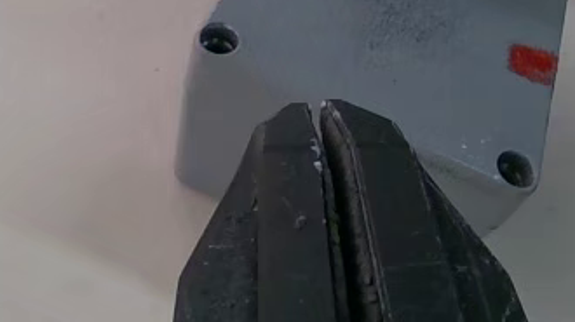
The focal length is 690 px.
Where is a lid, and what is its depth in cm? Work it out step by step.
Position in the image: (391, 0)
Edge pixels: (210, 19), (556, 71)
Size in the image = √((556 − 210)² + (71 − 19)²) = 350 px
Real size ≈ 7.2 cm
Distance = focal length × real size ÷ size in the image = 690 × 7.2 ÷ 350 = 14.2 cm
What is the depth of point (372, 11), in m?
0.142
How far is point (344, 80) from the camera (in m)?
0.130
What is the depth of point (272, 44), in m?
0.133
